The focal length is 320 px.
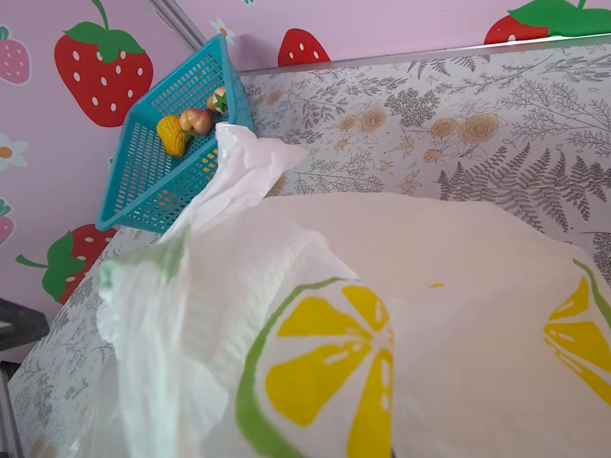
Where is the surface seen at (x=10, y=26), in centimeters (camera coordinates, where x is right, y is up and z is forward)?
(-50.6, 33.1, 59.2)

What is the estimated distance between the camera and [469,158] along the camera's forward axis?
0.326 m

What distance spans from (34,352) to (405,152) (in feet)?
2.386

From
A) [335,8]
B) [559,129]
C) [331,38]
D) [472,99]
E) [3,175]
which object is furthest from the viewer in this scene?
[3,175]

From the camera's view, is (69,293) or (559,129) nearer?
(559,129)

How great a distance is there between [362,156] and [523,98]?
0.632ft

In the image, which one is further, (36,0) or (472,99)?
(36,0)

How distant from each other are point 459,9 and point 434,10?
0.117 feet

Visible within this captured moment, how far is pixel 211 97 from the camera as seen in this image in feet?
2.245

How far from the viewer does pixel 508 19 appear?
362 mm

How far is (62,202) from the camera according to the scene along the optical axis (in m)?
0.703

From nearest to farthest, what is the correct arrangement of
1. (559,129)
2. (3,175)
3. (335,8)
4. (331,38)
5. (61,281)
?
1. (559,129)
2. (335,8)
3. (331,38)
4. (3,175)
5. (61,281)

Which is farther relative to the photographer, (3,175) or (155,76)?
(155,76)

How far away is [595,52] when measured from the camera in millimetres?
293

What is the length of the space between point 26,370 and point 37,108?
440mm

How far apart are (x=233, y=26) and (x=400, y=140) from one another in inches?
19.74

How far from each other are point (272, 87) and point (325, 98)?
6.54 inches

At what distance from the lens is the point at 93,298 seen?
0.636 metres

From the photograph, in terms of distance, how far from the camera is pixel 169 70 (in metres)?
0.772

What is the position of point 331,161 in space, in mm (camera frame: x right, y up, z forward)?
(38, 91, 448)

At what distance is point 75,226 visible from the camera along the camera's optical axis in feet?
2.392

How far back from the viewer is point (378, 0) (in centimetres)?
44.3

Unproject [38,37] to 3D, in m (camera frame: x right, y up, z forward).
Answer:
(-0.480, 0.328, 0.617)
